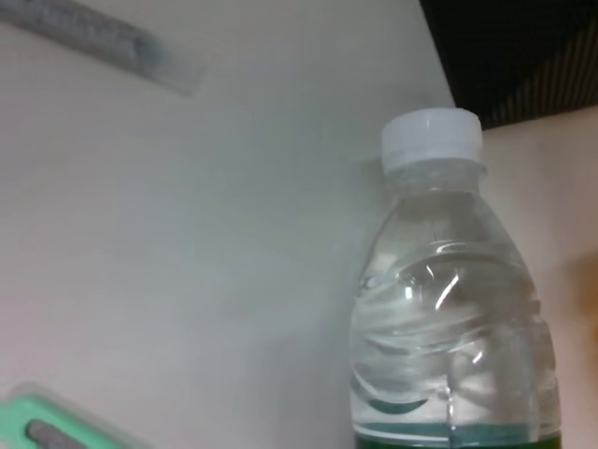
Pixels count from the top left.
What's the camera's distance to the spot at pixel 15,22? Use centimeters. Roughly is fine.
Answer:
21
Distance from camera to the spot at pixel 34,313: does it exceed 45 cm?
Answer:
No
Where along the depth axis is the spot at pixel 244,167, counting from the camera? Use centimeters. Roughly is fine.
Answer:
21
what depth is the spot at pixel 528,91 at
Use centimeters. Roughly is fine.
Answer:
19
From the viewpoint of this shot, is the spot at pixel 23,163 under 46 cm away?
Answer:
Yes
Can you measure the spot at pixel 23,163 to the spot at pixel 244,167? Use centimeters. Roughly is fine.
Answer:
8
